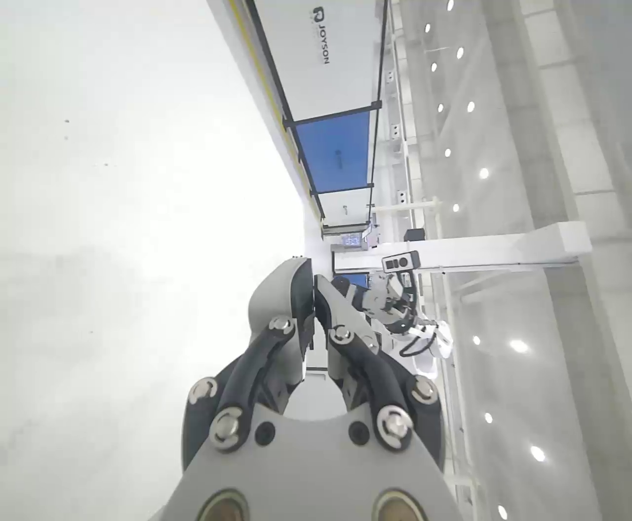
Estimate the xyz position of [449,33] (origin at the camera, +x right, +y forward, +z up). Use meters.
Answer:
(2.882, 4.462, 5.066)

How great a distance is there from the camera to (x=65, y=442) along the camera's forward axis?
0.422ft

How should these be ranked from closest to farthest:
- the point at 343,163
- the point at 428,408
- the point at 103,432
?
the point at 428,408 → the point at 103,432 → the point at 343,163

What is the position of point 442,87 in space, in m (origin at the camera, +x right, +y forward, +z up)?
(2.935, 4.914, 4.245)

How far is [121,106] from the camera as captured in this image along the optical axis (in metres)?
0.176

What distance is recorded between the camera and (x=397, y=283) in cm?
35.8

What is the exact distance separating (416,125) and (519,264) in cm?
422.1

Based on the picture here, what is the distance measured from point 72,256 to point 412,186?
6.328 metres

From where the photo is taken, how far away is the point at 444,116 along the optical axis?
496.3 cm

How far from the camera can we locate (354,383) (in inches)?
3.06

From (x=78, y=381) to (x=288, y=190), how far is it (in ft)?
1.855

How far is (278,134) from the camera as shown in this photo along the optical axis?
7.279 ft

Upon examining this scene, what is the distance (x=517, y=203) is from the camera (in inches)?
138.66

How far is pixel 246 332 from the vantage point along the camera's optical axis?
1.165 ft

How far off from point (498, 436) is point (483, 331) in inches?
71.44

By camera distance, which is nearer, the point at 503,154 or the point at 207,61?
the point at 207,61

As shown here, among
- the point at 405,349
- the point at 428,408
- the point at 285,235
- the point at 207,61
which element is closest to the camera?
the point at 428,408

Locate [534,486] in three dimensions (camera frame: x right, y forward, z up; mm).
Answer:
(3256, 2969, -3078)

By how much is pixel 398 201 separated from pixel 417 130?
1832 millimetres

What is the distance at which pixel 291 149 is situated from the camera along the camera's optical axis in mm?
2643

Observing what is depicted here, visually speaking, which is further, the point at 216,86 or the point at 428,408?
the point at 216,86

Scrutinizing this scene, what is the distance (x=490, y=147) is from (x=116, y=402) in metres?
5.537
